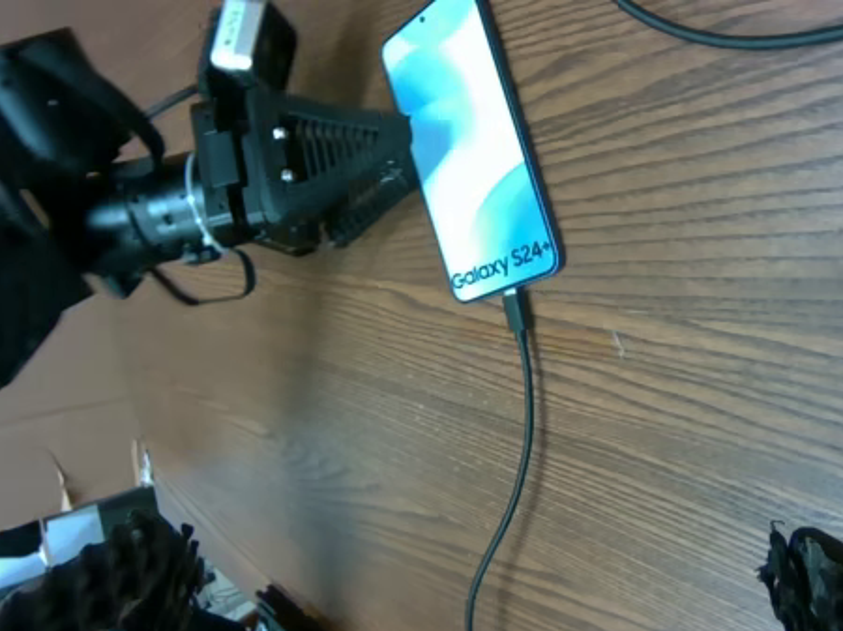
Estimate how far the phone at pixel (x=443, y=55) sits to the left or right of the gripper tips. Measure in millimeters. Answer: left: 29 millimeters
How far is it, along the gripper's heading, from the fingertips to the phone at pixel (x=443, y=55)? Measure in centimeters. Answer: 28.5 centimeters
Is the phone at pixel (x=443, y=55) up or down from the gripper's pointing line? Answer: up
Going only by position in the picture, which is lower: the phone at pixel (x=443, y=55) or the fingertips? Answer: the fingertips
